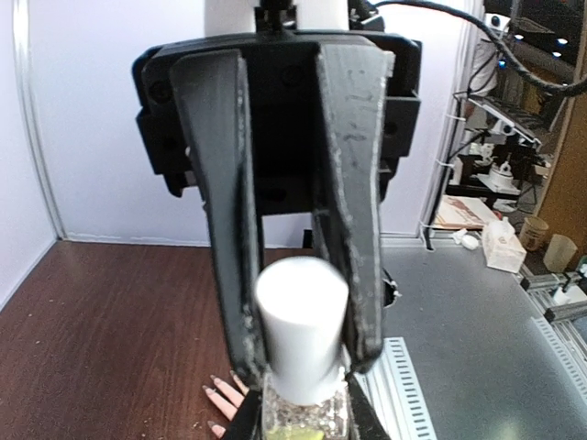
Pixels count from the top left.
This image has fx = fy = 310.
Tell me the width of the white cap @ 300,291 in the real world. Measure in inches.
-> 0.5 in
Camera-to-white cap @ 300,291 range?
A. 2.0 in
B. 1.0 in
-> A
